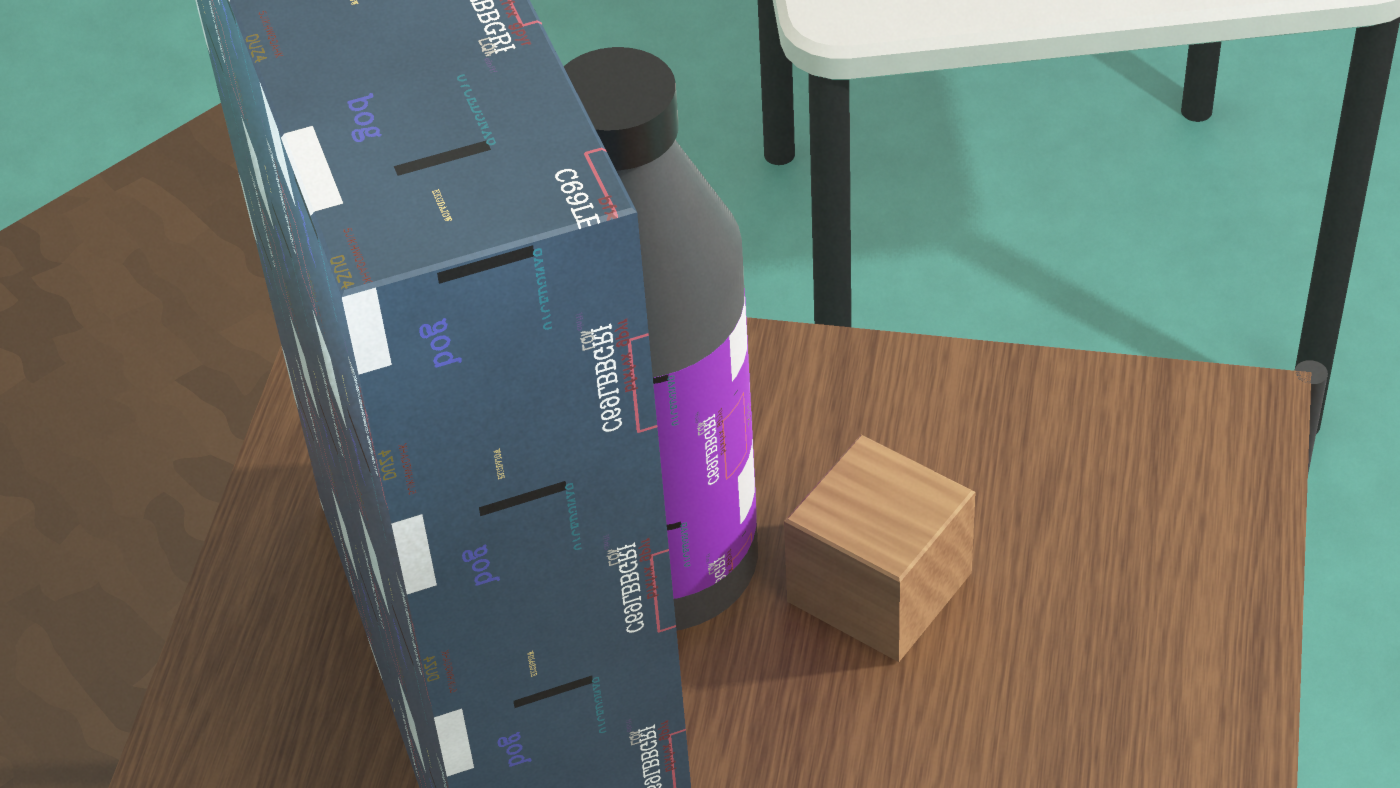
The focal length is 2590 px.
Which one is less deep in the scene, the point at (872, 462) or the point at (1330, 199)?
The point at (872, 462) is the nearer one.
Less than 0.5 m between the lens and the cube at (879, 547)?
no
How far away does the point at (838, 7) sit from the point where this was shot? Use metres. Roughly is fine.
Roughly 1.8 m from the viewpoint.
